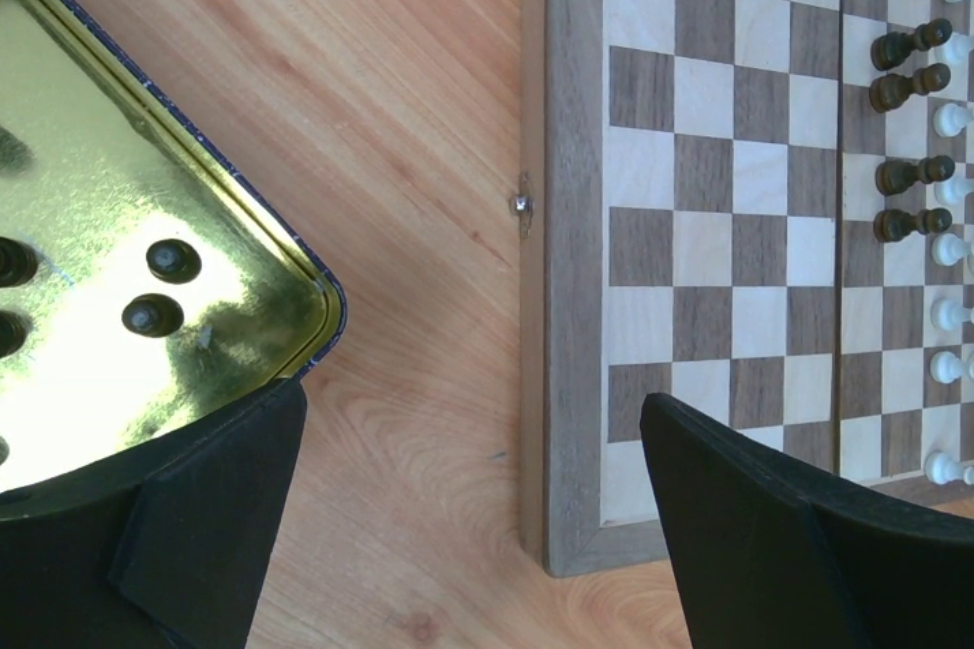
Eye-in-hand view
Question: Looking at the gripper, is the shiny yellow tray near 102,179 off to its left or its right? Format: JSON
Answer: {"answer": "left"}

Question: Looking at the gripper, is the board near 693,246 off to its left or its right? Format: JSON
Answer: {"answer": "right"}

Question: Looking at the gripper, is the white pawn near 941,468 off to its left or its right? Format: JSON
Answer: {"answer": "right"}

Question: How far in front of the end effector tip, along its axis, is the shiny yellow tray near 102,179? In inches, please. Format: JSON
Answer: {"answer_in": 2.9}

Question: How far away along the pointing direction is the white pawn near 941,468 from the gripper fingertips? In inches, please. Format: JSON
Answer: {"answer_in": 2.2}

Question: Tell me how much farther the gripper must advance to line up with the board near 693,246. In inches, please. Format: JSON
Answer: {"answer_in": 3.9}

